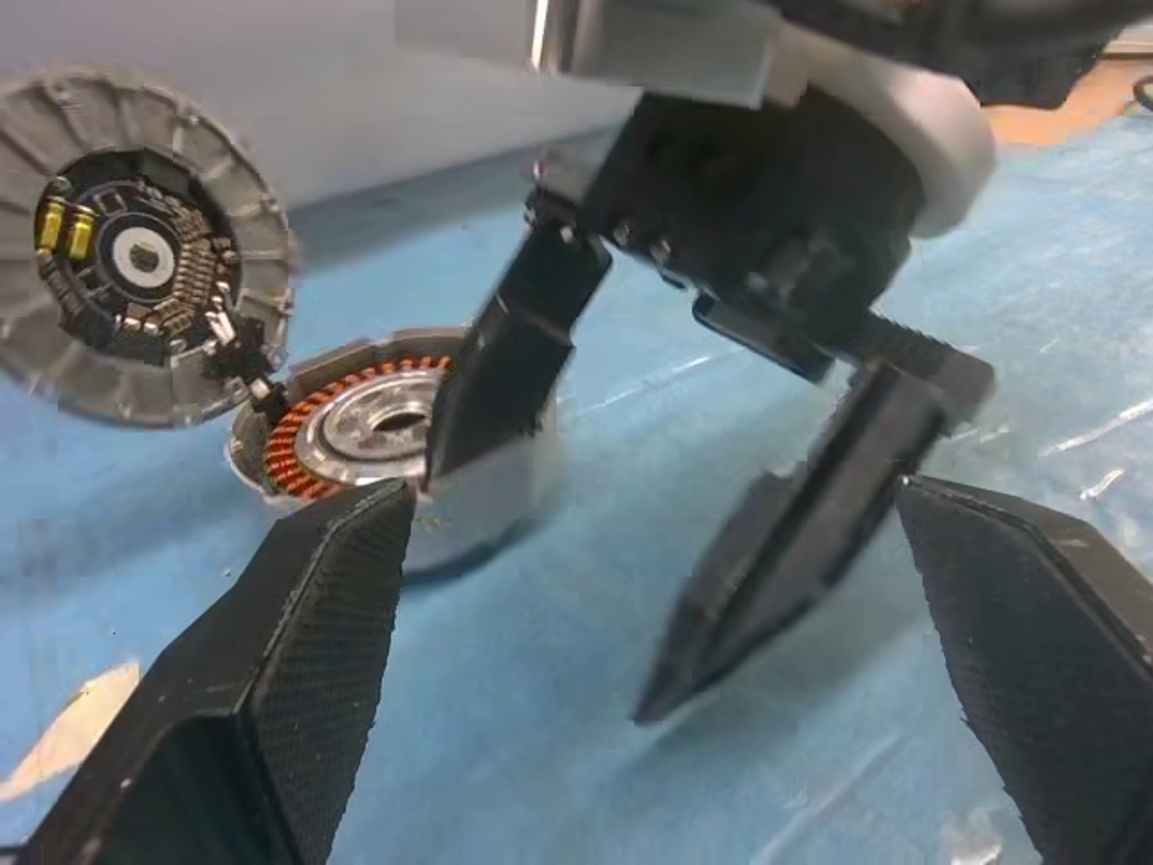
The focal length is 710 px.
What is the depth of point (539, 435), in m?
0.191
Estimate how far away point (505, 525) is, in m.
0.195
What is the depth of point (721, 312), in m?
0.141
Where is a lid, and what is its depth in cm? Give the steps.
Location: (146, 235)
Edge pixels: (148, 85), (148, 426)
Apparent size = 426 - 85 = 341 px
Physical size ≈ 8.6 cm
Depth = focal length * physical size / apparent size = 710 * 8.6 / 341 = 17.9 cm
